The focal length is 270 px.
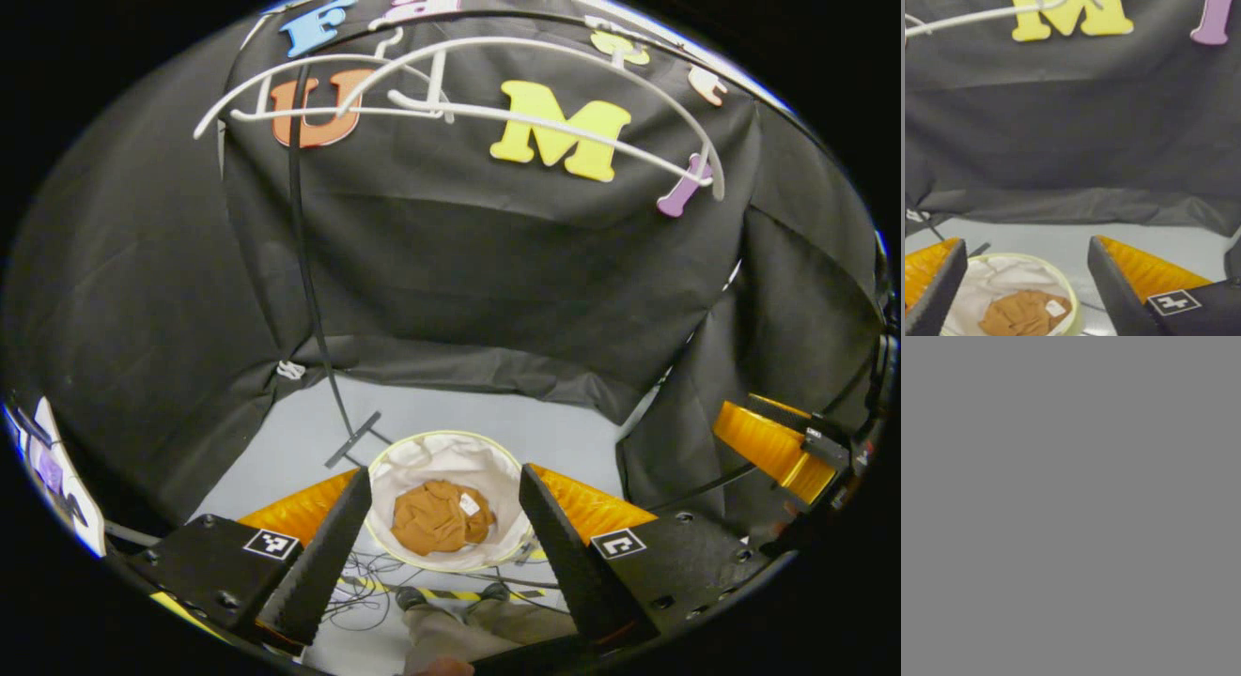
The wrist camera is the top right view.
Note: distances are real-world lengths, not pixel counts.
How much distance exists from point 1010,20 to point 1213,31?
0.608 meters

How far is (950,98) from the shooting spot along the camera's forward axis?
2.806ft

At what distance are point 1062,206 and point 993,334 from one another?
697mm

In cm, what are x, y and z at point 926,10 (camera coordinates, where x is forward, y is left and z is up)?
(56.0, 41.9, 56.0)

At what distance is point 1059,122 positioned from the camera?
925mm

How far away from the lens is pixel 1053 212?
116.0 cm

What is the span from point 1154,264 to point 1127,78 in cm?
73.7

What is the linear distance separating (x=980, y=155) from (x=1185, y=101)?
0.846 metres

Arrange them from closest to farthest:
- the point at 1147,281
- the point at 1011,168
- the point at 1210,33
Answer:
the point at 1147,281 < the point at 1210,33 < the point at 1011,168

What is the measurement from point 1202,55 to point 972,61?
29.09 inches

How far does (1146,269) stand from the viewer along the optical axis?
0.380ft

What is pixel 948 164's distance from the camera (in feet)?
3.674

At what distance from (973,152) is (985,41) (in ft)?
1.788

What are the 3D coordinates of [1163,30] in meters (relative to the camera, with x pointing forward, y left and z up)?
(0.594, -0.273, 0.422)

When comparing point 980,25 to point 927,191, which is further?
point 927,191

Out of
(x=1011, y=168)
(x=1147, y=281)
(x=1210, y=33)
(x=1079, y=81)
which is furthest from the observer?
(x=1011, y=168)

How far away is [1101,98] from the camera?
2.709ft

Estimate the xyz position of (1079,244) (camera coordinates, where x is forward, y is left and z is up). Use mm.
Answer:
(1045, -38, -355)

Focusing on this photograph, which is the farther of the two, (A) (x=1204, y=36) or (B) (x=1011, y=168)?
(B) (x=1011, y=168)

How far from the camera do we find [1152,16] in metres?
0.569

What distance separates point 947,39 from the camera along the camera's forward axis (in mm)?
681

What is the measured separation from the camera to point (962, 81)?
0.812 meters

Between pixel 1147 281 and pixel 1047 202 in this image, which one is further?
pixel 1047 202
